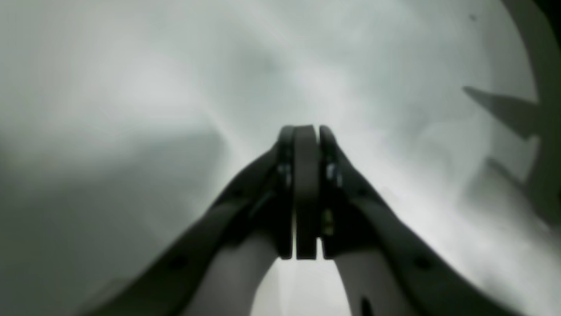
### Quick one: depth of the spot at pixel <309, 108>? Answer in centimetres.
17.6

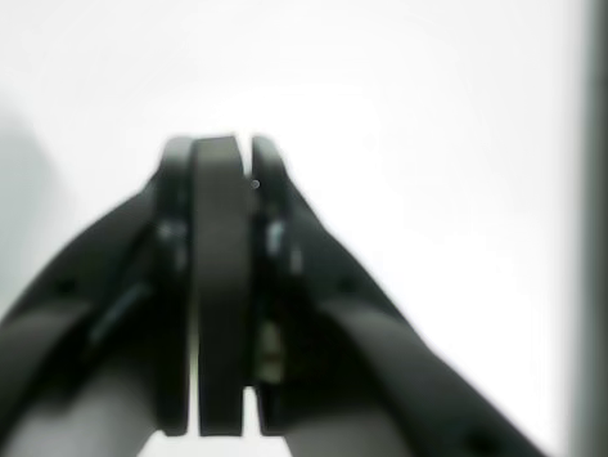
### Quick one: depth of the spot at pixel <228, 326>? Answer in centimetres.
9.5

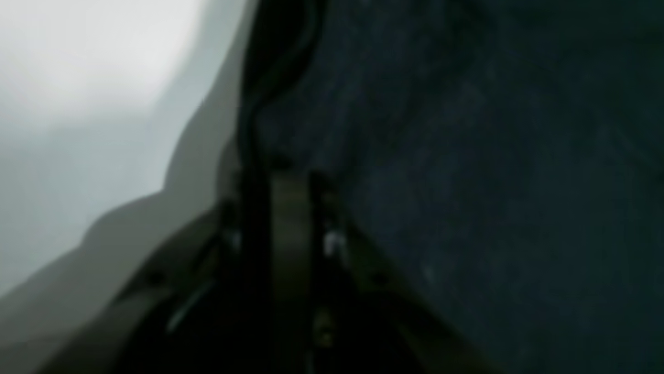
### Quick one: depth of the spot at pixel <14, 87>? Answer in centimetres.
11.0

